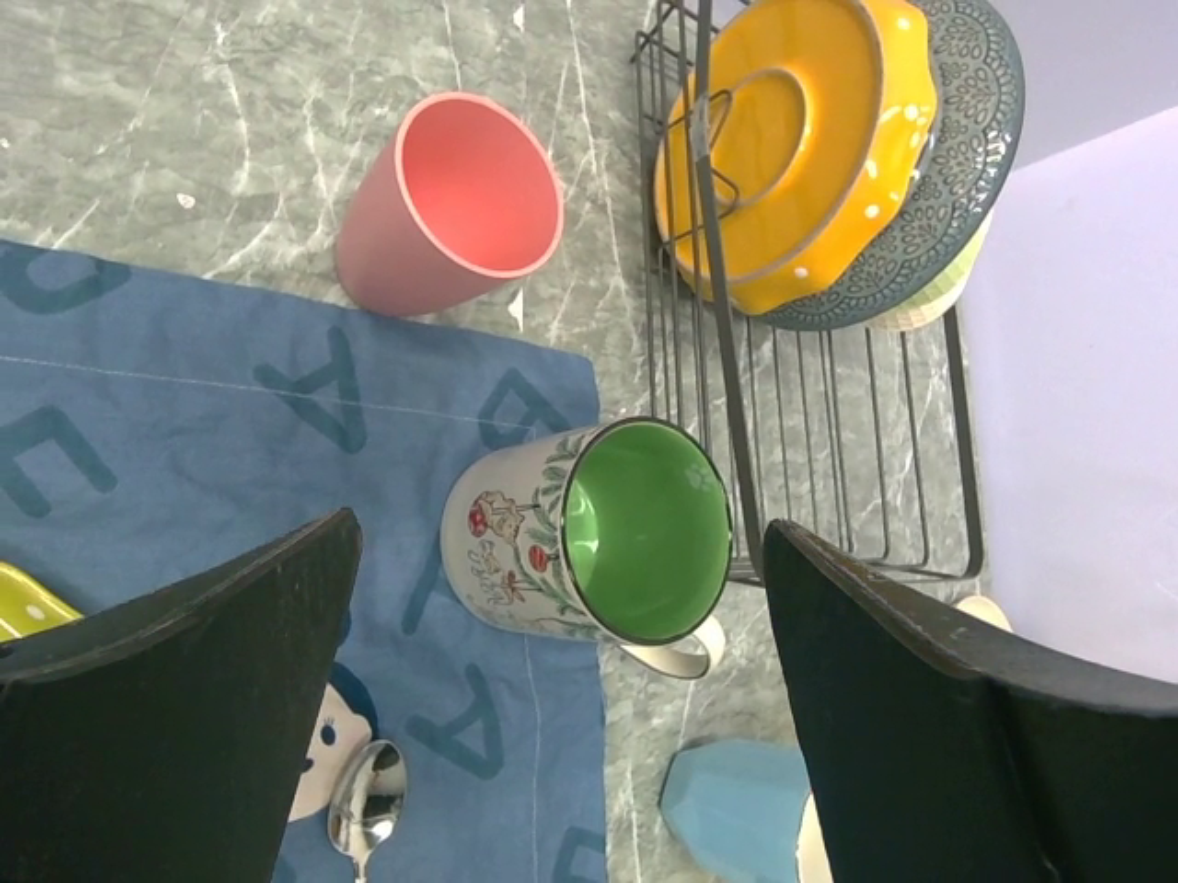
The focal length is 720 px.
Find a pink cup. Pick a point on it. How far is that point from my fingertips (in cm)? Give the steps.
Where the fingertips would meet: pixel (557, 532), depth ≈ 14.9 cm
Pink cup: pixel (455, 212), depth ≈ 35.8 cm
Ahead = object depth - fingertip depth = 35.8 - 14.9 = 20.9 cm
Right of the fingertips ≈ -5.9 cm
Down from the fingertips ≈ -13.4 cm
Straight-line distance = sqrt(ahead^2 + right^2 + down^2) = sqrt(20.9^2 + (-5.9)^2 + (-13.4)^2) = 25.5 cm
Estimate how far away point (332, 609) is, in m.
0.136
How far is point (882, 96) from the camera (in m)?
0.351
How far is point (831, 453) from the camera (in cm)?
60.8
